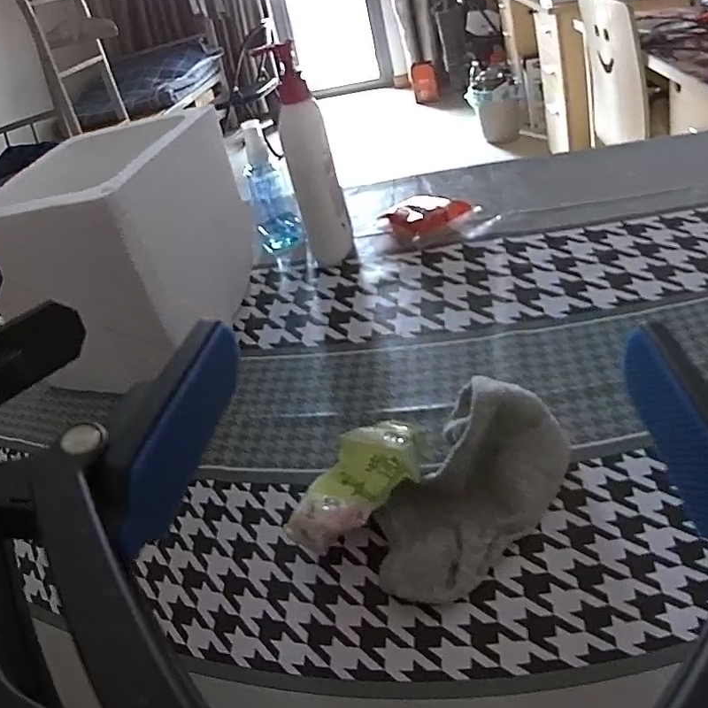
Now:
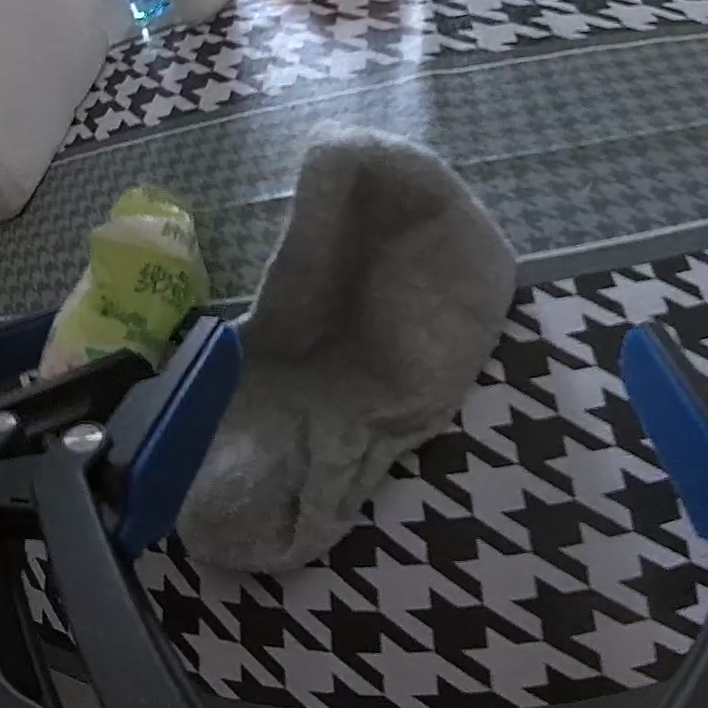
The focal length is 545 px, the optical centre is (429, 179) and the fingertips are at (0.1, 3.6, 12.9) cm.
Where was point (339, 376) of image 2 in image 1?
[478, 504]
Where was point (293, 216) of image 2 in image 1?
[469, 426]
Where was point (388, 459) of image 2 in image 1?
[503, 546]
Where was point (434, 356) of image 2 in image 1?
[529, 493]
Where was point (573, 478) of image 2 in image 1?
[599, 553]
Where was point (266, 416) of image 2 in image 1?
[438, 525]
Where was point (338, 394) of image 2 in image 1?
[477, 513]
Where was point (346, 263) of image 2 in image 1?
[488, 449]
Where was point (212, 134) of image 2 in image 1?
[364, 360]
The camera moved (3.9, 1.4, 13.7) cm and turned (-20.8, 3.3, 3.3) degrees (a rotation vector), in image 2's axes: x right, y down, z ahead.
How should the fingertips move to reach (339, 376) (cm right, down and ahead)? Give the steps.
Same point in image 1: (478, 504)
Lens distortion: too large to triangulate
Depth ~ 13.3 cm
Right of the camera ~ -2.3 cm
Down from the camera ~ 5.1 cm
From the fingertips = (right, down, depth) - fingertips = (-2.3, 5.1, 13.3) - (0.1, 3.6, 12.9) = (-2.4, 1.5, 0.4) cm
If I closed now, would that point be between the fingertips? maybe
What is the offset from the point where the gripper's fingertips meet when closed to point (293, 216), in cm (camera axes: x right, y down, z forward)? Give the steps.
Same point in image 1: (469, 426)
Lens distortion: too large to triangulate
Depth ~ 11.7 cm
Right of the camera = (x - centre x) * depth / focal length = (293 - 429) * 11.7 / 545 = -2.9 cm
Down from the camera = (y - centre y) * depth / focal length = (216 - 179) * 11.7 / 545 = 0.8 cm
From the fingertips = (right, down, depth) - fingertips = (-2.9, 0.8, 11.7) - (0.1, 3.6, 12.9) = (-3.0, -2.8, -1.2) cm
If I closed now, would that point be between the fingertips? no
